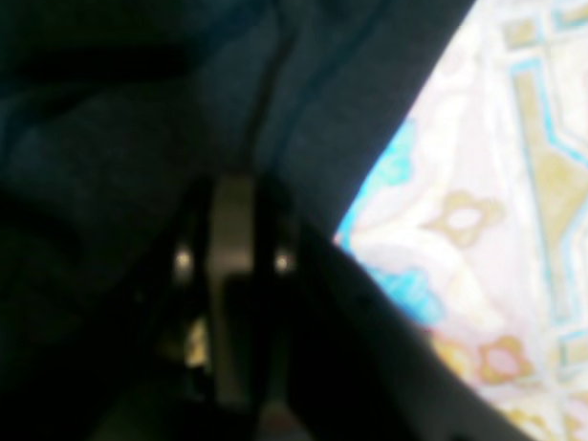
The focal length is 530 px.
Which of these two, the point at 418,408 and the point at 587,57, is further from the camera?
the point at 587,57

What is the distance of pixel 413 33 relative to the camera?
0.380 feet

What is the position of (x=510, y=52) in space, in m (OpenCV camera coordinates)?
(0.049, -0.038, 0.127)

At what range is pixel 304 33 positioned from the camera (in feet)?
0.372

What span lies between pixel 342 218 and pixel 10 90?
7.7 cm

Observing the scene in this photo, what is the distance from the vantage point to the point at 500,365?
12.2 centimetres

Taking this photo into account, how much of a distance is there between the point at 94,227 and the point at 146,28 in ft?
0.142

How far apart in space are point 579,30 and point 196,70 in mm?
88

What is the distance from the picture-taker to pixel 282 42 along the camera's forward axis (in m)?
0.113

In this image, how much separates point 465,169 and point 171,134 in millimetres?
67

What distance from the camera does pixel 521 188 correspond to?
12.5 centimetres

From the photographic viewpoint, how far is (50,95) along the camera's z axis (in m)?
0.109

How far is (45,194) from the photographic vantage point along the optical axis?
107mm

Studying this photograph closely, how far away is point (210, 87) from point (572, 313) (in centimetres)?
9.5

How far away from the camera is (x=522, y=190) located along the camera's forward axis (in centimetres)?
12.5

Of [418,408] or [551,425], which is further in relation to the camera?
[551,425]

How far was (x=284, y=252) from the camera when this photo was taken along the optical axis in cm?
9.2

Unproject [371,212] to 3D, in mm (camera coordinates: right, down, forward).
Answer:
(17, -2, 121)

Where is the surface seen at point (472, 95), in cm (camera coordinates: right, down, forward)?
(4.0, -2.8, 12.6)

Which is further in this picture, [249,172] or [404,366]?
[249,172]

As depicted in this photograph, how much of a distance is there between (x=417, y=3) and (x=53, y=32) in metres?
0.077
